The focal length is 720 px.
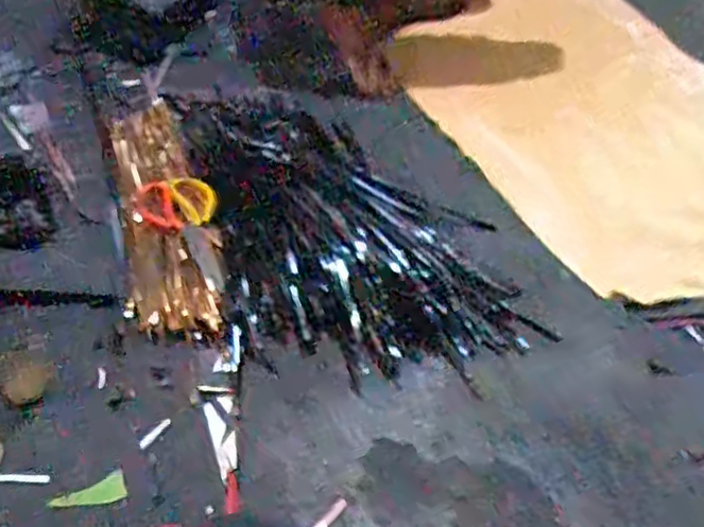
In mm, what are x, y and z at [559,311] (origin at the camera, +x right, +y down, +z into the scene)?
(234, 59, 936)

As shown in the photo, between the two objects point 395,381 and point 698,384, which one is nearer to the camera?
point 395,381

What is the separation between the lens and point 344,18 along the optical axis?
4.066ft

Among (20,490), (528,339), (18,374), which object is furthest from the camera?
(528,339)

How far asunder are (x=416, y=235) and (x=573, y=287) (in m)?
0.195

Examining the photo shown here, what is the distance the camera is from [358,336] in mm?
847

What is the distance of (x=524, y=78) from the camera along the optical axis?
138.1 centimetres

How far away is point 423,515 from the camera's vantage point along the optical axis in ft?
2.348

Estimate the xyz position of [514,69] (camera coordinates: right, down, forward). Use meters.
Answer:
(0.267, -0.335, 1.382)

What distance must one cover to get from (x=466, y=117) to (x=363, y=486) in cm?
85.6

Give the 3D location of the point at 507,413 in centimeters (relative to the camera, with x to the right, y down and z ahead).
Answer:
(15.6, 16.0, 81.5)

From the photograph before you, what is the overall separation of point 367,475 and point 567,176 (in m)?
0.906

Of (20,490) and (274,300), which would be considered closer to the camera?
(20,490)

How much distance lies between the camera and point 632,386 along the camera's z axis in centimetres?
88.3

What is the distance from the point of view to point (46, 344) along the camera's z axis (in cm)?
75.4

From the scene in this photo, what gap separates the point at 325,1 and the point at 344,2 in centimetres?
3.4

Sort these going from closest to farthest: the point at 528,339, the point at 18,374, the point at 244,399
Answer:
the point at 18,374, the point at 244,399, the point at 528,339

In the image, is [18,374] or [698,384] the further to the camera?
[698,384]

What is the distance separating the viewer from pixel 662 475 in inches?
31.48

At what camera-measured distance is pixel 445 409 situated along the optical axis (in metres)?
0.800

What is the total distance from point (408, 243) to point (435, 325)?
148 millimetres

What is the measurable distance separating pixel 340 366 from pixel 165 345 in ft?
0.668

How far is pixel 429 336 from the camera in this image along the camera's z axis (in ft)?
2.810
